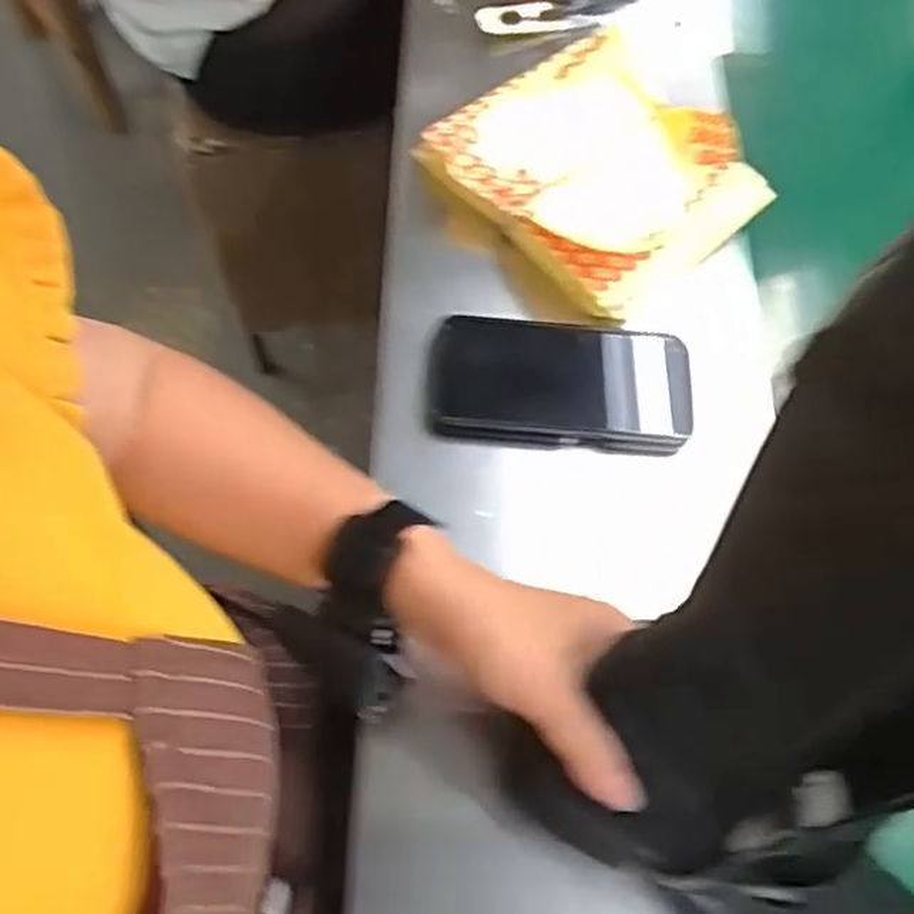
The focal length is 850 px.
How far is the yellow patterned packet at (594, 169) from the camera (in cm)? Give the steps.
Edges: (477, 212), (705, 45)
Real size across the view ≈ 19.4 cm
Size in the image = √((705 − 477)² + (212 − 45)²) = 283 px
Depth = focal length × real size / size in the image = 850 × 19.4 / 283 = 58.3 cm
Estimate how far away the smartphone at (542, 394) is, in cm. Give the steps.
Edges: (426, 374), (692, 397)
Real size across the view ≈ 16.8 cm
Size in the image = √((692 − 426)² + (397 − 374)²) = 267 px
Depth = focal length × real size / size in the image = 850 × 16.8 / 267 = 53.5 cm
